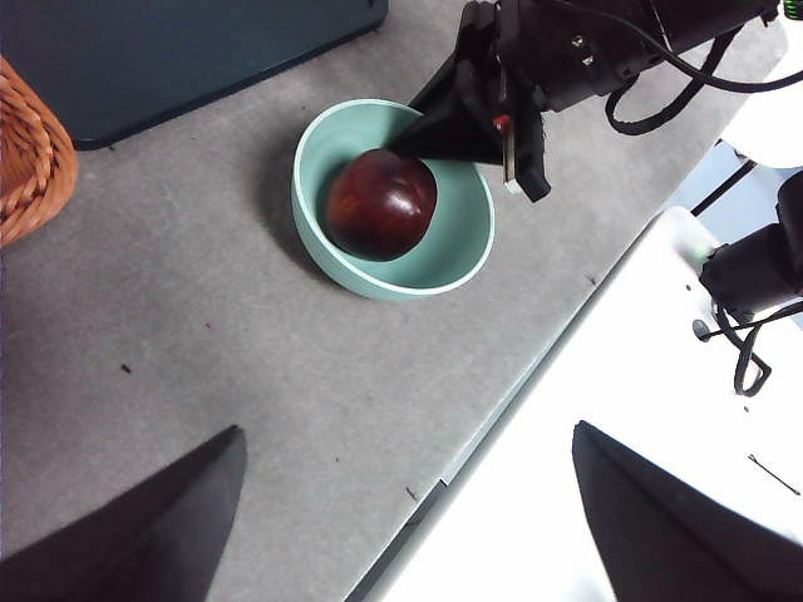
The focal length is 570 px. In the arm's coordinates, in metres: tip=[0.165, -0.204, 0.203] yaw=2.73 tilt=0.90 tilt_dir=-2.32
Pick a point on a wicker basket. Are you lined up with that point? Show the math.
Wicker basket: pixel (38, 159)
Where the gripper would land if lowered vertically: (266, 525)
Offset right in the image ≈ -0.117 m
Offset up in the image ≈ 0.126 m
Image right, in the arm's axes = (cos(yaw), sin(yaw)) = (cos(2.73), sin(2.73)) = (-0.916, 0.400)
Image up, in the arm's axes = (-sin(yaw), cos(yaw)) = (-0.400, -0.916)
Move = offset right · image right + offset up · image up = -0.117 · (-0.916, 0.400) + 0.126 · (-0.400, -0.916) = (0.057, -0.162) m
New position = tip + move = (0.165, -0.204) + (0.057, -0.162) = (0.222, -0.366) m
Distance to move = √(0.057² + (-0.162)²) = 0.172 m
Lined up (within 0.02 m)? 0.172 ≥ 0.02, so no
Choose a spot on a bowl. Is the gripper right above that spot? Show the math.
Bowl: pixel (453, 250)
Where the gripper would land if lowered vertically: (266, 525)
Offset right in the image ≈ 0.086 m
Offset up in the image ≈ 0.152 m
Image right, in the arm's axes = (cos(yaw), sin(yaw)) = (cos(2.73), sin(2.73)) = (-0.916, 0.400)
Image up, in the arm's axes = (-sin(yaw), cos(yaw)) = (-0.400, -0.916)
Move = offset right · image right + offset up · image up = 0.086 · (-0.916, 0.400) + 0.152 · (-0.400, -0.916) = (-0.140, -0.105) m
New position = tip + move = (0.165, -0.204) + (-0.140, -0.105) = (0.025, -0.309) m
Distance to move = √((-0.140)² + (-0.105)²) = 0.175 m
Lined up (within 0.02 m)? 0.175 ≥ 0.02, so no
